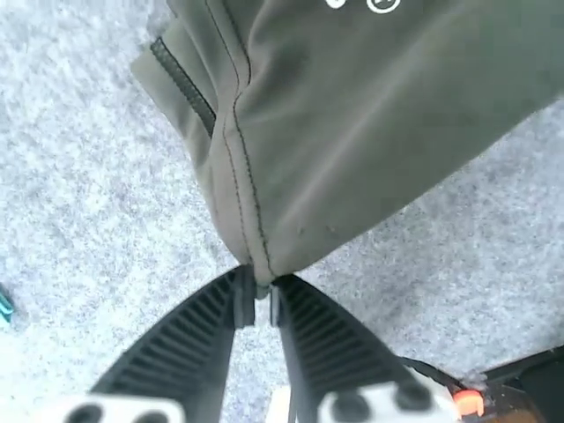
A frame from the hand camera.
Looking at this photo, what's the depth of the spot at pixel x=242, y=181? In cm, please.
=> 16.1
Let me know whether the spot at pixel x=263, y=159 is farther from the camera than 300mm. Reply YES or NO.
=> NO
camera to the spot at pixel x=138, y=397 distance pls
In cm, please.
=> 7.6
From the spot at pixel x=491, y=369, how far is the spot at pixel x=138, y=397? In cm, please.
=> 24.9
